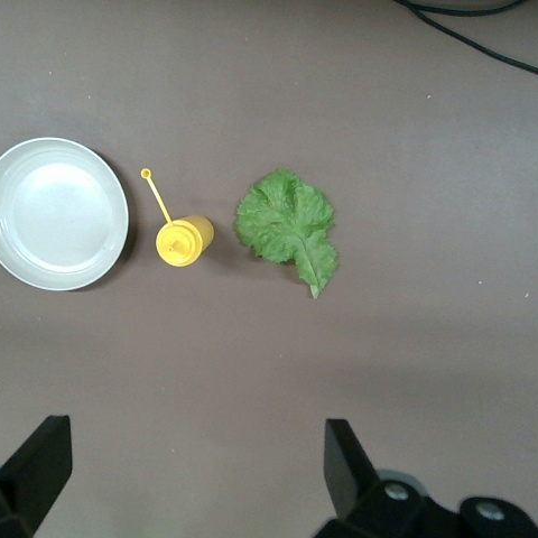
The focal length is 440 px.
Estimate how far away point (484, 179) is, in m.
0.55
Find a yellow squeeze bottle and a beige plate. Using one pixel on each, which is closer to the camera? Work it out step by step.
Yellow squeeze bottle: at (183, 240), depth: about 43.2 cm
Beige plate: at (53, 214), depth: about 58.1 cm
Compare the depths: 43.2 < 58.1
Closer: yellow squeeze bottle
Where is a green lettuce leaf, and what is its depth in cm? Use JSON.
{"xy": [290, 224], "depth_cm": 55.9}
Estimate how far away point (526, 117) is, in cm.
53.5
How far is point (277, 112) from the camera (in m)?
0.55
